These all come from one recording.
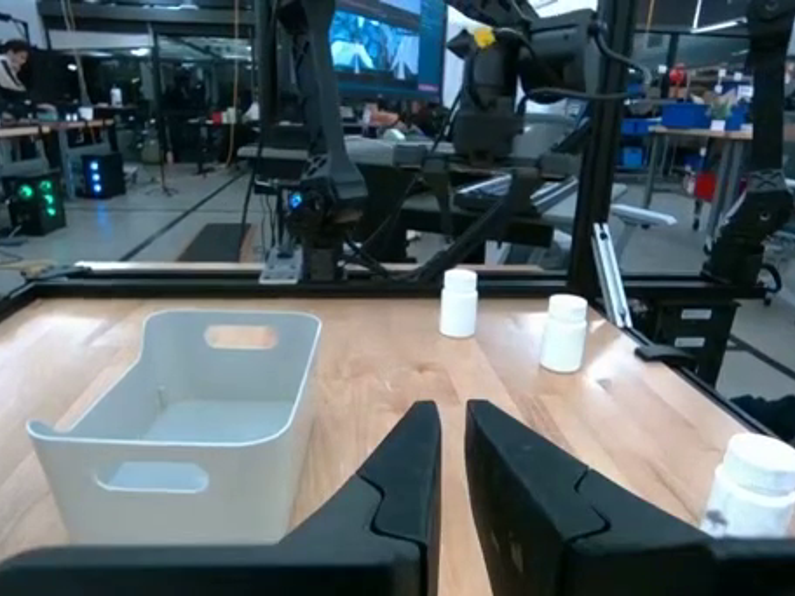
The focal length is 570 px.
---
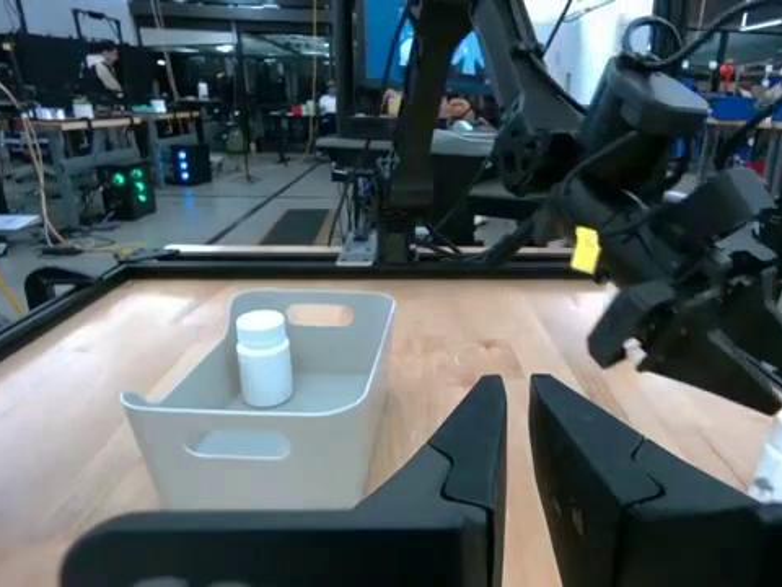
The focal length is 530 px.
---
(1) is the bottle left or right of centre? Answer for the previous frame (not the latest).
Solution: right
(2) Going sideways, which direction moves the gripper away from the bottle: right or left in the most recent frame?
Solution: right
